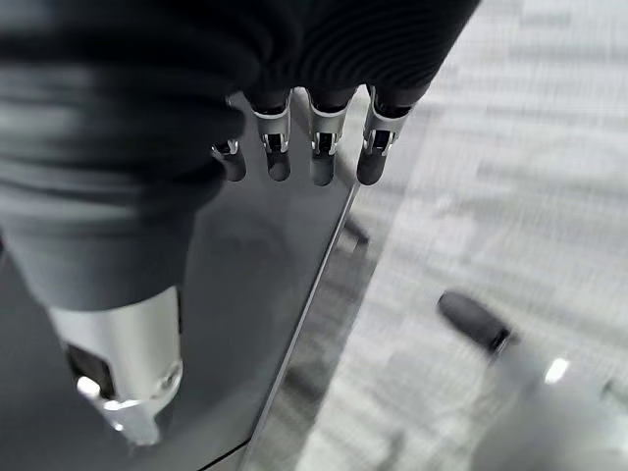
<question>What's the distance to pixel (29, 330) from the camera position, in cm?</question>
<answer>14.6 centimetres</answer>
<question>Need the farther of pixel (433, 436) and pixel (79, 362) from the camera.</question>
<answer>pixel (433, 436)</answer>
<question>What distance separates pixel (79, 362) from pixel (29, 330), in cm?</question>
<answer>11.8 centimetres</answer>
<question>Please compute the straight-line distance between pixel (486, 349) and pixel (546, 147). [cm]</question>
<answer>37.2 centimetres</answer>
